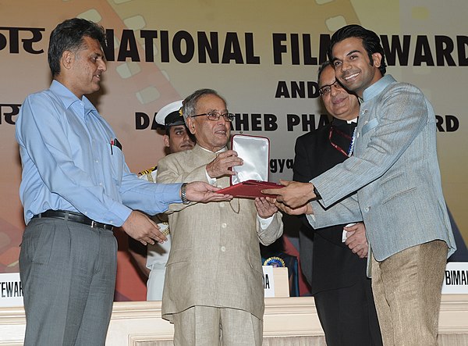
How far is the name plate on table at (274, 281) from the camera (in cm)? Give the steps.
Edges: (271, 265), (271, 298)
Real size: about 16.2 cm
Apparent size = 298 - 265 = 33 px
Focal length: about 710 px
Depth = focal length * real size / apparent size = 710 * 16.2 / 33 = 348.5 cm
